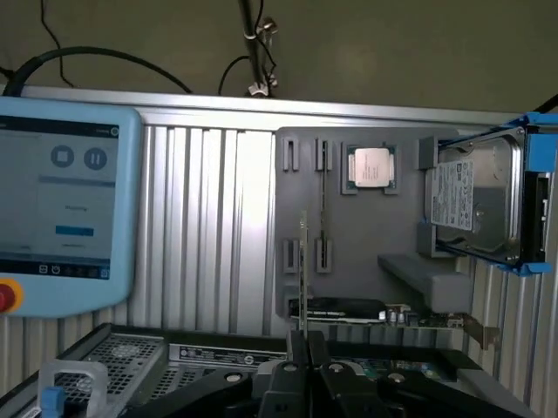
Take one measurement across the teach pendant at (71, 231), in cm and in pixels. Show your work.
Real size ≈ 22.3 cm
Edge pixels: (71, 102), (71, 315)
Apparent size = 315 − 102 = 213 px
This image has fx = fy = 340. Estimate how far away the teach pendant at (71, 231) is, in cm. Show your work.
Depth = focal length × real size / apparent size = 340 × 22.3 / 213 = 35.6 cm
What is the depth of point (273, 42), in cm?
122.8
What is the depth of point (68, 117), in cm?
35.3
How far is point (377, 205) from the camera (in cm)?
38.7
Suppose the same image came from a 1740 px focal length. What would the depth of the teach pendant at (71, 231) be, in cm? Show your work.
Depth = focal length × real size / apparent size = 1740 × 22.3 / 213 = 182.2 cm
